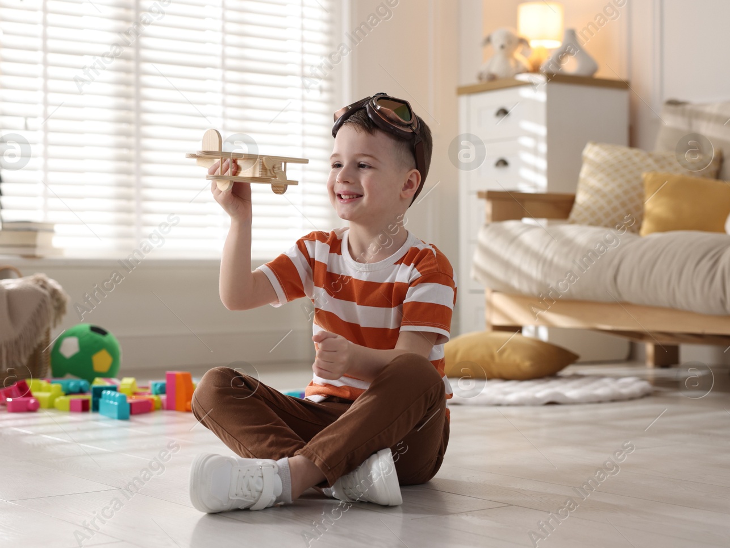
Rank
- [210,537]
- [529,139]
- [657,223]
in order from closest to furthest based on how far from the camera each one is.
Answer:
[210,537] → [657,223] → [529,139]

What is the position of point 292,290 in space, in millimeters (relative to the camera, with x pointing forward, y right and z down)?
(1341, -106, 24)

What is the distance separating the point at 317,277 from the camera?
132 centimetres

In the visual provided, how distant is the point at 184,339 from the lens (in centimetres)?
338

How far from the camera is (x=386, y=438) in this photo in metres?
1.15

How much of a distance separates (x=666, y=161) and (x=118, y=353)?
1.90 meters

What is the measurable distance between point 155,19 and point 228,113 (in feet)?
1.44

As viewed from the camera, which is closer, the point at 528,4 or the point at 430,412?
the point at 430,412

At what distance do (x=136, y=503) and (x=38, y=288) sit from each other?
160 centimetres

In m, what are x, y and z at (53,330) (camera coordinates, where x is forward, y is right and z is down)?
(2.97, -1.02, 0.18)

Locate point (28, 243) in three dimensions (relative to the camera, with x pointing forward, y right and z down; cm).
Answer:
(291, -108, -10)

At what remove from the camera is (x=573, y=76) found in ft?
11.2

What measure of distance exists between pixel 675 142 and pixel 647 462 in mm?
1977

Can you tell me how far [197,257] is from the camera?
3434 mm

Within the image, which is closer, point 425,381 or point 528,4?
point 425,381

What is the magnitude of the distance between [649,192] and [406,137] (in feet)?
6.06

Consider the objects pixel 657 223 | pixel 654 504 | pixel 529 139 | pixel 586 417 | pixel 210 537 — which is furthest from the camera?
pixel 529 139

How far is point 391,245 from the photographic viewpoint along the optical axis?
4.28 feet

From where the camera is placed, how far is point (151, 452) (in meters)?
1.59

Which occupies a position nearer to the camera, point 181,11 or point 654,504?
point 654,504

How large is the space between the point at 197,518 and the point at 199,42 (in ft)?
8.88

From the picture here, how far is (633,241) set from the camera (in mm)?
2550

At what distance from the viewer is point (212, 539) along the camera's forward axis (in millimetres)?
997
